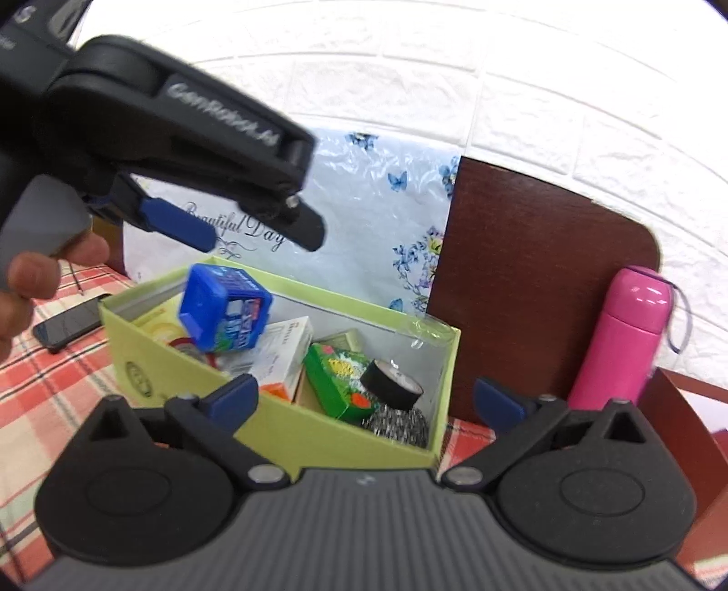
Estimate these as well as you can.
Input: With left and right reversed by mistake, which of the black tape roll located at (392, 386) or the pink flask located at (638, 304) would be picked as 'the one on the right'?
Output: the black tape roll
Input: If the photo were rotated 90 degrees clockwise, would the black tape roll located at (392, 386) appear below or above the pink flask located at (638, 304)?
Output: above
